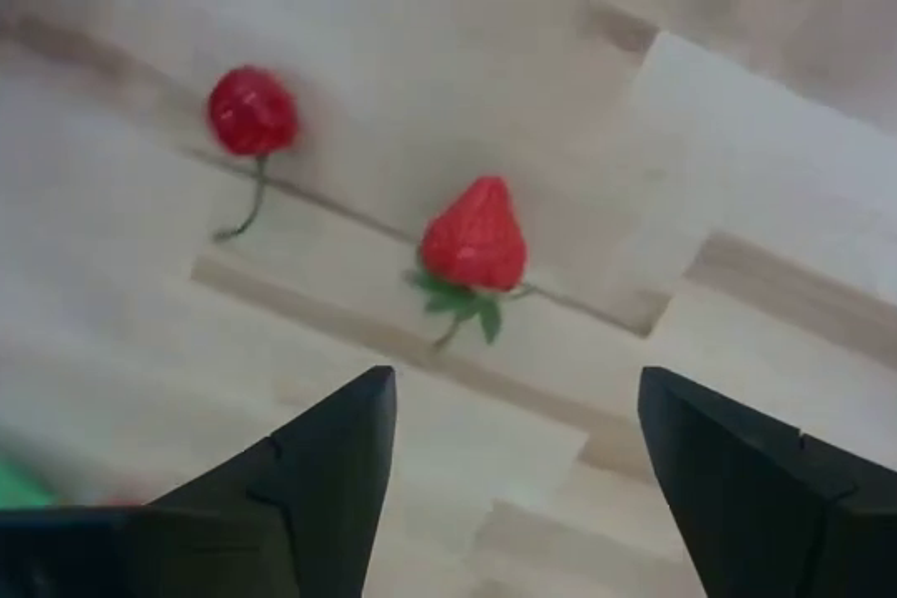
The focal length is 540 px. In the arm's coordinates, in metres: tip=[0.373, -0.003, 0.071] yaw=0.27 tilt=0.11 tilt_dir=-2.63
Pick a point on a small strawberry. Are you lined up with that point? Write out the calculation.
Small strawberry: at (475, 236)
Spot straight below the gripper: (538, 269)
Offset right in the image ~ -0.018 m
Offset up in the image ~ 0.017 m
Image right, in the arm's axes = (cos(yaw), sin(yaw)) = (cos(0.27), sin(0.27)) = (0.964, 0.267)
Image up, in the arm's axes = (-sin(yaw), cos(yaw)) = (-0.267, 0.964)
Move = offset right * image right + offset up * image up = -0.018 * (0.964, 0.267) + 0.017 * (-0.267, 0.964) = (-0.022, 0.012) m
Goal = tip + move = (0.373, -0.003) + (-0.022, 0.012) = (0.351, 0.009) m
Length of the move = sqrt((-0.022)**2 + 0.012**2) = 0.025 m
Lined up (within 0.02 m)? 0.025 >= 0.02, so no
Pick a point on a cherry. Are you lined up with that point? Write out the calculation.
Cherry: at (251, 113)
Spot straight below the gripper: (538, 269)
Offset right in the image ~ -0.081 m
Offset up in the image ~ 0.050 m
Image right, in the arm's axes = (cos(yaw), sin(yaw)) = (cos(0.27), sin(0.27)) = (0.964, 0.267)
Image up, in the arm's axes = (-sin(yaw), cos(yaw)) = (-0.267, 0.964)
Move = offset right * image right + offset up * image up = -0.081 * (0.964, 0.267) + 0.050 * (-0.267, 0.964) = (-0.091, 0.027) m
Goal = tip + move = (0.373, -0.003) + (-0.091, 0.027) = (0.282, 0.024) m
Length of the move = sqrt((-0.091)**2 + 0.027**2) = 0.095 m
Lined up (within 0.02 m)? 0.095 >= 0.02, so no
